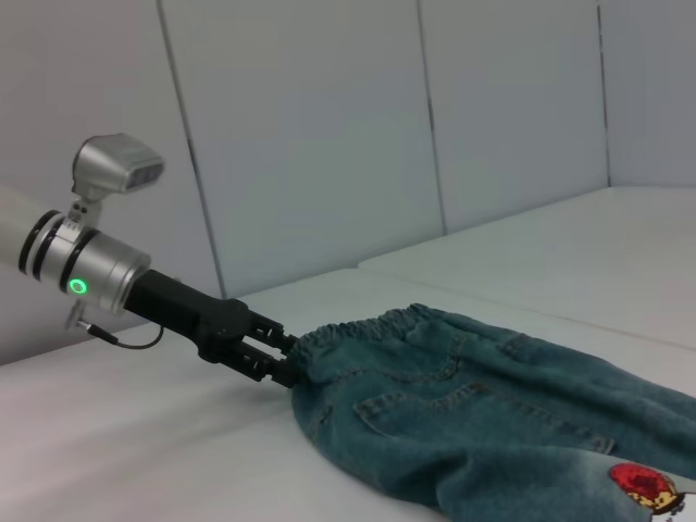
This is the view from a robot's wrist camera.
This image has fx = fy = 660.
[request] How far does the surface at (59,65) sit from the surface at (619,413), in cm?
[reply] approx. 66.4 centimetres
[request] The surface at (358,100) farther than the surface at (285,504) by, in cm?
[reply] approx. 52.2 centimetres
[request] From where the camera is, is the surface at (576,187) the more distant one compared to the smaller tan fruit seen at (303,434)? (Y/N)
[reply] not visible
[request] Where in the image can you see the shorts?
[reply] (468,402)
